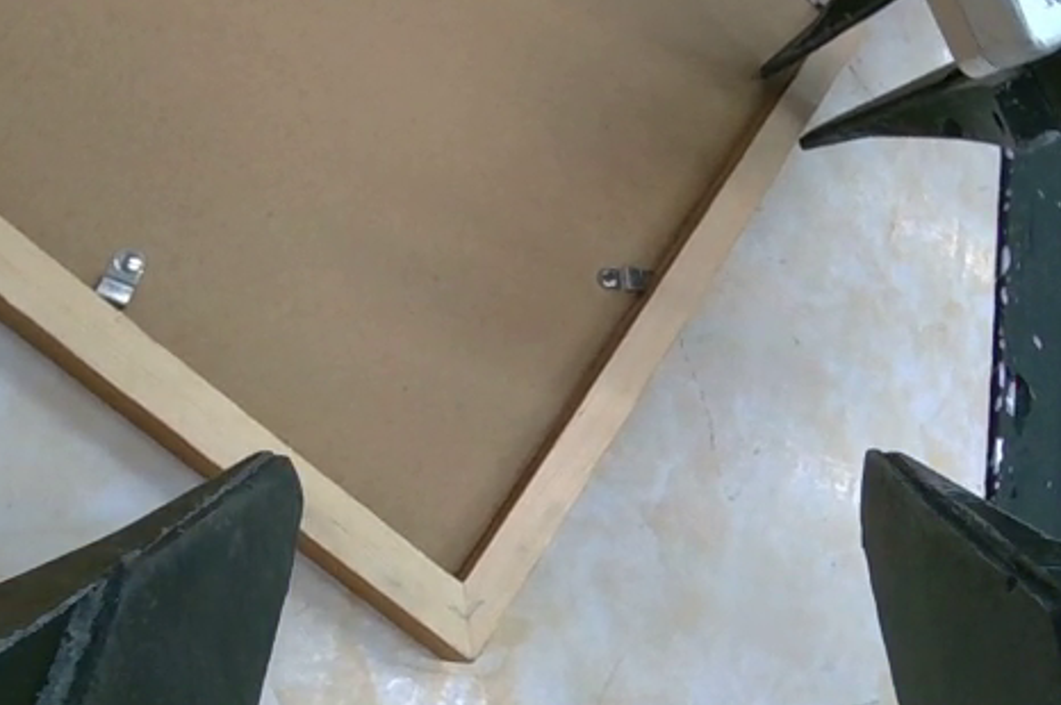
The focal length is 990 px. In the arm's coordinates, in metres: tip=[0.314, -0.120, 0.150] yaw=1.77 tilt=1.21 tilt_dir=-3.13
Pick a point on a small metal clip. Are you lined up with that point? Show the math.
Small metal clip: at (119, 283)
Going straight down, the gripper lands at: (372, 553)
Error right in the image ≈ -0.067 m
Error up in the image ≈ 0.067 m
Image right, in the arm's axes = (cos(yaw), sin(yaw)) = (cos(1.77), sin(1.77)) = (-0.198, 0.980)
Image up, in the arm's axes = (-sin(yaw), cos(yaw)) = (-0.980, -0.198)
Move = error right × image right + error up × image up = -0.067 × (-0.198, 0.980) + 0.067 × (-0.980, -0.198) = (-0.052, -0.079) m
New position = tip + move = (0.314, -0.120) + (-0.052, -0.079) = (0.262, -0.199) m
Length of the move = √((-0.052)² + (-0.079)²) = 0.095 m
Lined up (within 0.02 m)? 0.095 ≥ 0.02, so no
